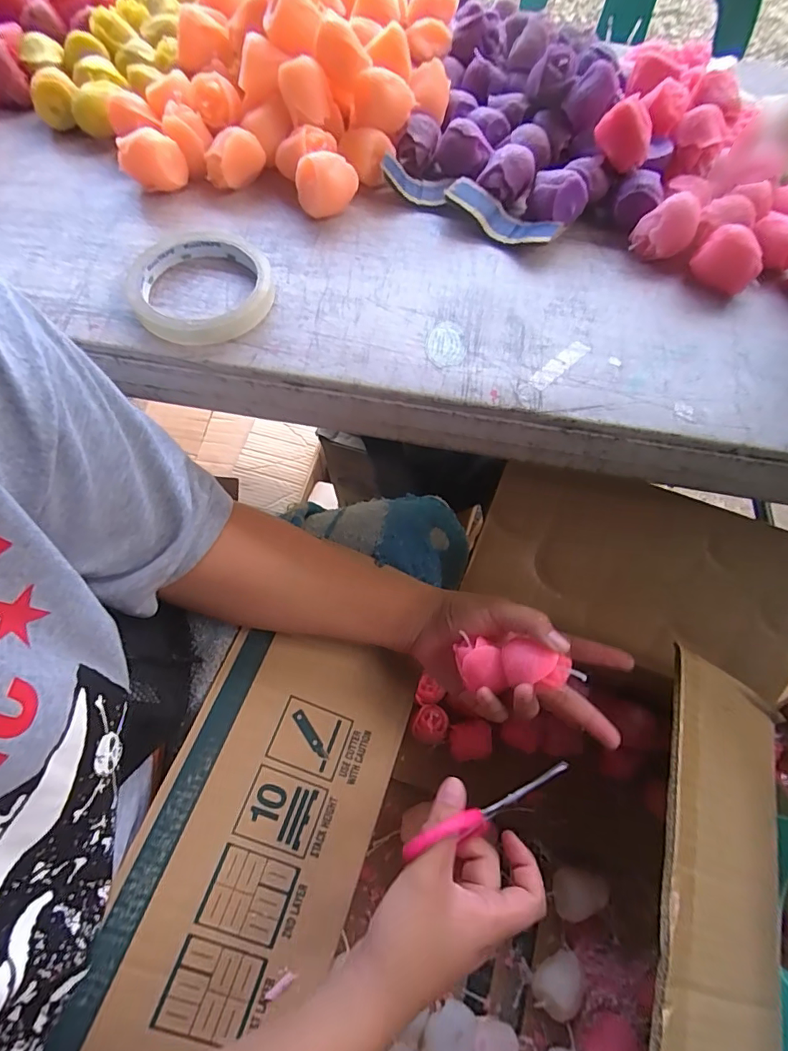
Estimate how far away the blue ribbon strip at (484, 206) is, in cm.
36.4
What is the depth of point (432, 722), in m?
0.453
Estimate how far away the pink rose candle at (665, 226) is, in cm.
35.5
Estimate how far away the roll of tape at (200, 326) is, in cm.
31.9
